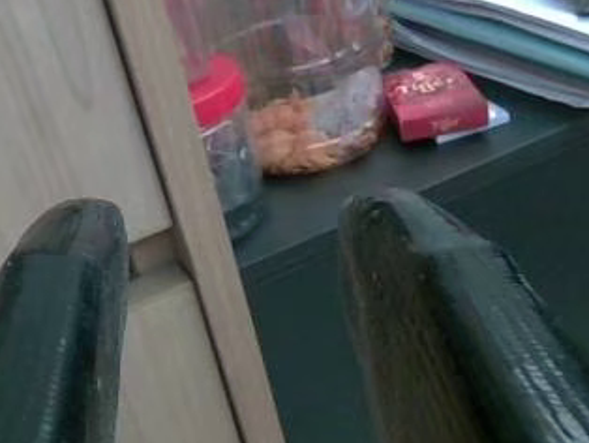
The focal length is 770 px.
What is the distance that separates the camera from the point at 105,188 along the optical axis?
0.774 feet

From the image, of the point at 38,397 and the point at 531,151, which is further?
the point at 531,151

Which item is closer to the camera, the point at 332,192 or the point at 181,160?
the point at 181,160

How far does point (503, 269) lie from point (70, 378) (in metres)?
0.041

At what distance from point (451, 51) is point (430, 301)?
2.112ft

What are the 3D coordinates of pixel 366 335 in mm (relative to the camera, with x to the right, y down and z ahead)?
(8, 14, 97)

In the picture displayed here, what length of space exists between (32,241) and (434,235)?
0.043 metres

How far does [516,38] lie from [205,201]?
435 mm

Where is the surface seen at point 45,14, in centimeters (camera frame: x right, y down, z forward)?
(-7.0, -5.9, 20.4)

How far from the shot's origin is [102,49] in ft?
0.710

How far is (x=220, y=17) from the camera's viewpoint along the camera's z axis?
54.3 cm

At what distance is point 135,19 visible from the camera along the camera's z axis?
0.218 metres

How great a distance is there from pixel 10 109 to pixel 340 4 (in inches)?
15.37

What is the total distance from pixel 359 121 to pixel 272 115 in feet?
0.218

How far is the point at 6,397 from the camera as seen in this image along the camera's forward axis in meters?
0.060

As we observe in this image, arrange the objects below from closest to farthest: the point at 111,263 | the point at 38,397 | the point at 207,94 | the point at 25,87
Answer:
the point at 38,397 → the point at 111,263 → the point at 25,87 → the point at 207,94

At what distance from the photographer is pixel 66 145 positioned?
0.732 ft

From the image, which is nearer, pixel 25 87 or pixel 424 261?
pixel 424 261

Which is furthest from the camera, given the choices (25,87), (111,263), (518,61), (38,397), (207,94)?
(518,61)

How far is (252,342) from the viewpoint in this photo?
11.50 inches

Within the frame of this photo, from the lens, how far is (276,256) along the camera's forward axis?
490mm

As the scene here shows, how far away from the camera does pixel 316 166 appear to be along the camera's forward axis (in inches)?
22.63

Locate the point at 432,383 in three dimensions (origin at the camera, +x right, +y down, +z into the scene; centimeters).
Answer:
(1.2, 1.5, 7.3)
